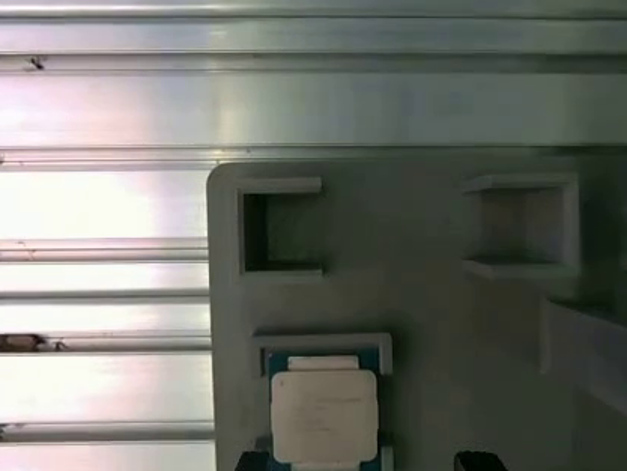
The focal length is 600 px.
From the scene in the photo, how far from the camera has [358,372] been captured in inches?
9.41

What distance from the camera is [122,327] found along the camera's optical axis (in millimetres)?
259

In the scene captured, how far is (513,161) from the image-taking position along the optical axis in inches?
9.99

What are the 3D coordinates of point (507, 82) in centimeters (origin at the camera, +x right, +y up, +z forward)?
(8.3, 6.6, 25.5)

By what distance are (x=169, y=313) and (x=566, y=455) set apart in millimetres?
184

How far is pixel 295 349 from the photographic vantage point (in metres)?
0.24

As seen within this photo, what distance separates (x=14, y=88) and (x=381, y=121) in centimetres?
15.6

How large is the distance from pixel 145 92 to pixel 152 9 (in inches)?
1.38

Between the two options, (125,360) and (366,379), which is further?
(125,360)

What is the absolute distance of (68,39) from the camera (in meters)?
0.25

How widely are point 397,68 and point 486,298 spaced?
10.5 cm

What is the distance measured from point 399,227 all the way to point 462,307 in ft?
0.14

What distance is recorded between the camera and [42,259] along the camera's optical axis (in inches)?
10.21

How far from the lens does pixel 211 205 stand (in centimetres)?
25.1

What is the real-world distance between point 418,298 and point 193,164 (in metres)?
0.11

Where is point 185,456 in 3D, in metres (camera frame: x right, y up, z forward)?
(-0.056, -0.097, 0.261)

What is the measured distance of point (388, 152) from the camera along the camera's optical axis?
0.26 metres

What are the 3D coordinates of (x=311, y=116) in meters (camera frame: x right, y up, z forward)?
(-0.001, 0.051, 0.255)

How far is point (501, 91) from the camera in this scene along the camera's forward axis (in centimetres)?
25.5
